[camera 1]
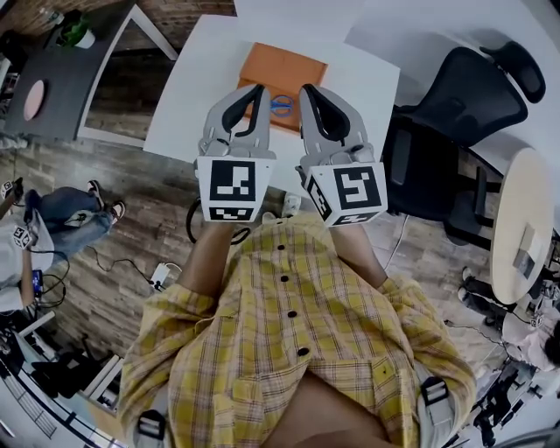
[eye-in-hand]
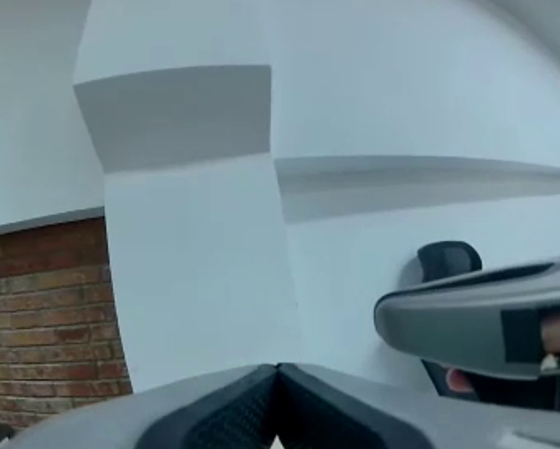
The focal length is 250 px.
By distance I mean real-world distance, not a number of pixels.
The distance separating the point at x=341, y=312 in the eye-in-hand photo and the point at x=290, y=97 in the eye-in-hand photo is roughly 68.1 centimeters.
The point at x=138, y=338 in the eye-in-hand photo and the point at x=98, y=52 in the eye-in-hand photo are 61.9 centimeters apart.
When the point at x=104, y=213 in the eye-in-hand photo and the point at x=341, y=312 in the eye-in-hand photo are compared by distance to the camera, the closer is the point at x=104, y=213 in the eye-in-hand photo.
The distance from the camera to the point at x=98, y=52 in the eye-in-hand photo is 39.8 centimeters.
